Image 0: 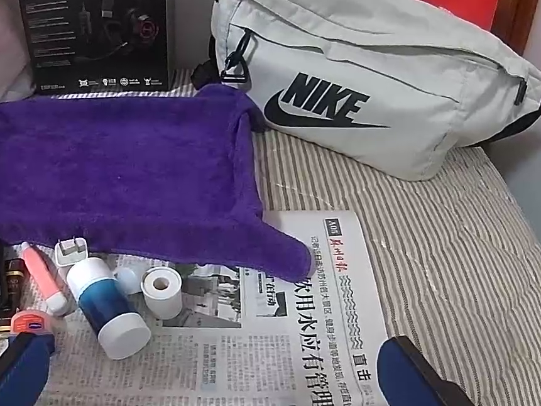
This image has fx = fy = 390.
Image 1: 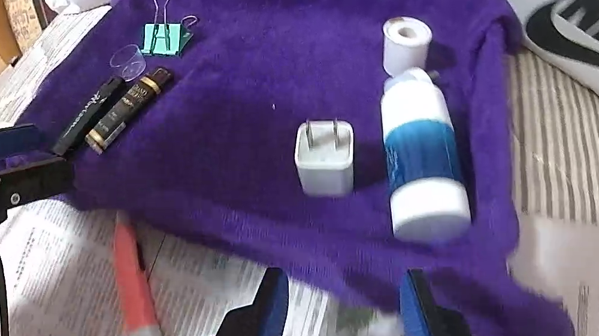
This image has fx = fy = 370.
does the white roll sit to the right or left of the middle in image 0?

left

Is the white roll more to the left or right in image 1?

right

